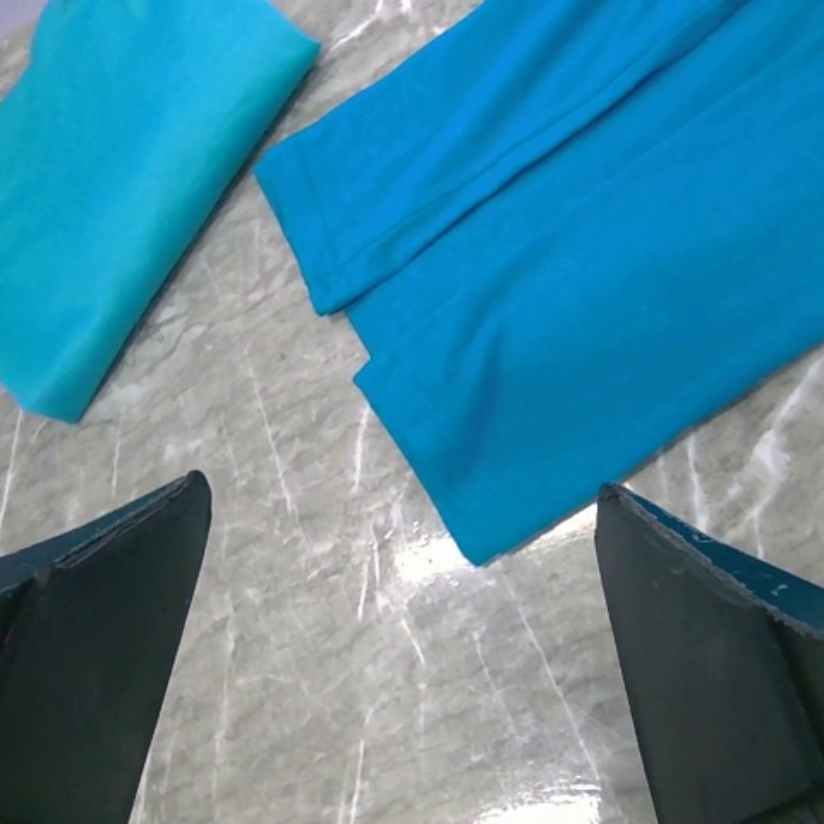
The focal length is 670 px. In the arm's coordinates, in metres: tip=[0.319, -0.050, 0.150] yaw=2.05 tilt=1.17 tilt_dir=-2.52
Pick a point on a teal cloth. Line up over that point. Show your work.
Teal cloth: at (42, 244)
Going straight down, the gripper lands at: (518, 545)
Gap right in the picture: about -0.261 m
Gap up in the picture: about 0.167 m
Picture right, in the arm's axes = (cos(yaw), sin(yaw)) = (cos(2.05), sin(2.05)) = (-0.461, 0.887)
Picture up, in the arm's axes = (-sin(yaw), cos(yaw)) = (-0.887, -0.461)
Move = gap right * picture right + gap up * picture up = -0.261 * (-0.461, 0.887) + 0.167 * (-0.887, -0.461) = (-0.028, -0.308) m
New position = tip + move = (0.319, -0.050) + (-0.028, -0.308) = (0.291, -0.358) m
Length of the move = sqrt((-0.028)^2 + (-0.308)^2) = 0.309 m
Lined up before the move (within 0.02 m)? 0.309 >= 0.02, so no
